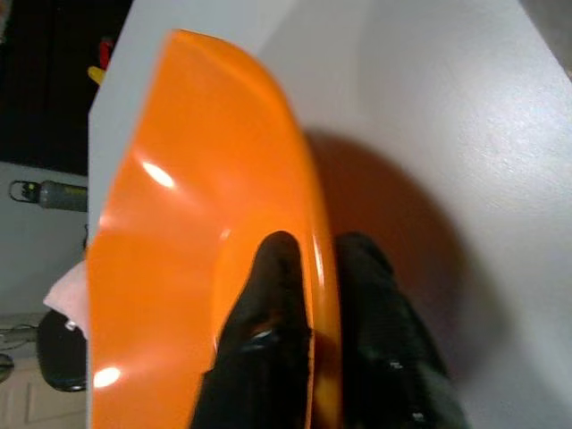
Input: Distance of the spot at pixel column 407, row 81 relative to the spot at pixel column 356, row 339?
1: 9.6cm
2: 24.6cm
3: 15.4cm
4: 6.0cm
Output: 1
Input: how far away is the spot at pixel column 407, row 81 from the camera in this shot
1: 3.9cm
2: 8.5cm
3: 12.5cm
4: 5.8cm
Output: 3
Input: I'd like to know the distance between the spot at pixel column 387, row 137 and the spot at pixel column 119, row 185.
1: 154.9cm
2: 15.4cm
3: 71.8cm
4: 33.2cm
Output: 2
